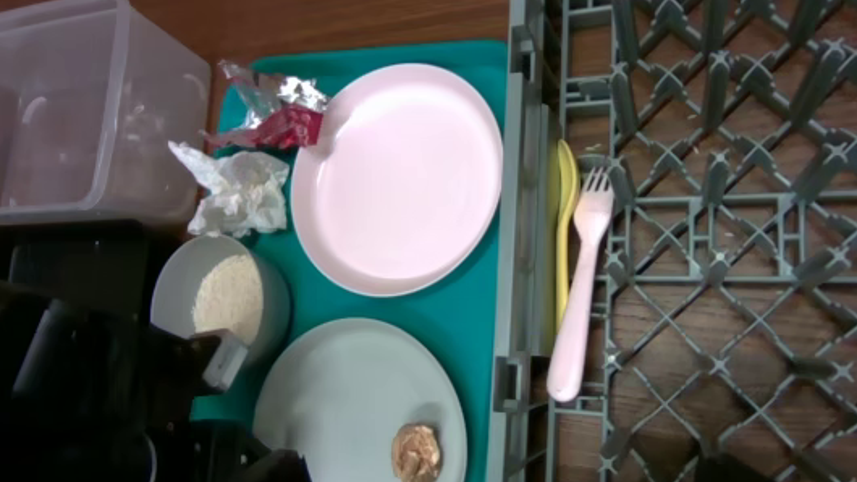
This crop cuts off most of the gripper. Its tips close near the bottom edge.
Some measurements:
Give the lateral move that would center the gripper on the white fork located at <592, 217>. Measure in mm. right: 58
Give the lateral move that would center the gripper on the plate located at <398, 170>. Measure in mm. left: 85
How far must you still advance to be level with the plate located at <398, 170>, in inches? 13.9
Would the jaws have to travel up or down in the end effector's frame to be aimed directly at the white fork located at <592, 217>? down
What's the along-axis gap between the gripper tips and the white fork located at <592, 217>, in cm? 25.6
